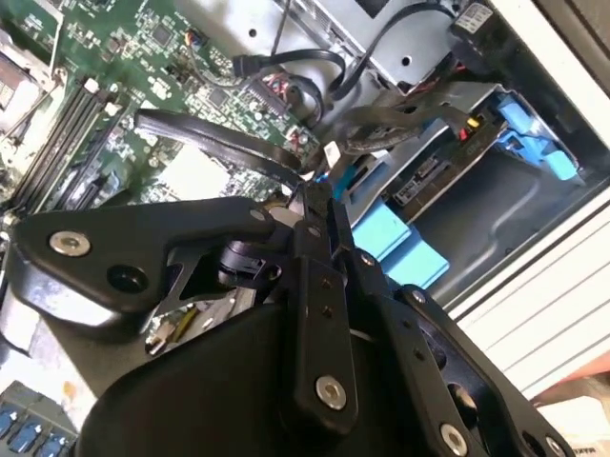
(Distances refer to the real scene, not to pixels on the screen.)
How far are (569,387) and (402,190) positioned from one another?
1.687ft

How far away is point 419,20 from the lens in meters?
0.203

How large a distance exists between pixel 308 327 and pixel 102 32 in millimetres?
306

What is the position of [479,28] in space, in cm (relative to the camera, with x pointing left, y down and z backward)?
(-7.9, -9.0, -16.8)

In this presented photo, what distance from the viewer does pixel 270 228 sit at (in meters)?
0.109

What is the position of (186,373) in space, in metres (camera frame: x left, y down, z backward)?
(0.020, 0.025, -0.063)

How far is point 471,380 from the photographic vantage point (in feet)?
0.309

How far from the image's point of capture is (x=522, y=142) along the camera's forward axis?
195mm

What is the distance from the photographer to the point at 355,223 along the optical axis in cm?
19.3

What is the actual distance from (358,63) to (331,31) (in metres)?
0.063

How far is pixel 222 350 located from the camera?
0.071 metres

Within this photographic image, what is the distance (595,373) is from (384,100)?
53.9 centimetres

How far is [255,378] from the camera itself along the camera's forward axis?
0.069 meters

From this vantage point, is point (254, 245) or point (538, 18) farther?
point (538, 18)

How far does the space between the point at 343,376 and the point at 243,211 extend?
0.056 m

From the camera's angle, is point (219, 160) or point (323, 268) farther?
point (219, 160)

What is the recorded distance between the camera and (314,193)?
0.148m

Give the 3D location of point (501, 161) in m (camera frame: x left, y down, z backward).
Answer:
(-0.135, -0.045, -0.255)

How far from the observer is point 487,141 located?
0.173 m

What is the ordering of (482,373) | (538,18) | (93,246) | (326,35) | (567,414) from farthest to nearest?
(567,414) > (326,35) > (538,18) > (482,373) > (93,246)

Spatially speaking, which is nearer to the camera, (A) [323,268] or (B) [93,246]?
(B) [93,246]

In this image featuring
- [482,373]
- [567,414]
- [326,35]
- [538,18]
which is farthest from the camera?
[567,414]

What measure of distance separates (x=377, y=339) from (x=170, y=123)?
0.118 metres
